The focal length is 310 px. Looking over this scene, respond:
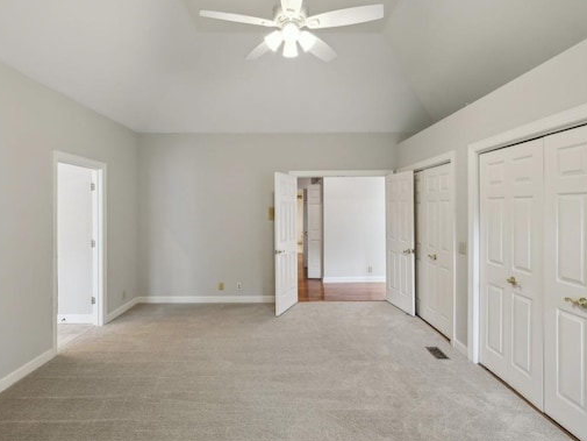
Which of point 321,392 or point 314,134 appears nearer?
point 321,392

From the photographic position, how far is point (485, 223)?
2.95 meters

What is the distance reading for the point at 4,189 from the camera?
8.17 ft

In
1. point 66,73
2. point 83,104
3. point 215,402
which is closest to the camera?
point 215,402

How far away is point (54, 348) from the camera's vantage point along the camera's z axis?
10.1 ft

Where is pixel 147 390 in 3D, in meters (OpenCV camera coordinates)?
(-1.20, 1.38, 2.52)

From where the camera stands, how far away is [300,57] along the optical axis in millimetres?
3809

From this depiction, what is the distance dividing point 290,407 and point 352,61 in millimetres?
3784

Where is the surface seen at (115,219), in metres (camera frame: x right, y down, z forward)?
(-2.50, -0.02, 4.29)

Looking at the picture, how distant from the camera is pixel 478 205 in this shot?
3049mm

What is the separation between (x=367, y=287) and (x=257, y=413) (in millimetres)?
4257

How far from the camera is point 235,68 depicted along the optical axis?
12.7ft

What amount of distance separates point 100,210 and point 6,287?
1596mm

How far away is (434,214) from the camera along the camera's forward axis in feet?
13.0

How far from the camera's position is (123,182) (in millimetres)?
4487

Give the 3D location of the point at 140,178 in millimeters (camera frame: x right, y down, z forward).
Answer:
(-2464, -672, 4910)

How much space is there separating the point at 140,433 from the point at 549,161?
10.9 ft

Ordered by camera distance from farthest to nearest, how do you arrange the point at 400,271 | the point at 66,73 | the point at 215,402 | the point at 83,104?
the point at 400,271 → the point at 83,104 → the point at 66,73 → the point at 215,402

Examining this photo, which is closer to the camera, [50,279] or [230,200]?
[50,279]

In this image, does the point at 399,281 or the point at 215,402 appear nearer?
the point at 215,402

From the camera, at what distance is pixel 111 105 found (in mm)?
3813

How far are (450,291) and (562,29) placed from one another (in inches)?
98.4

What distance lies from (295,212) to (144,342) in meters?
2.80
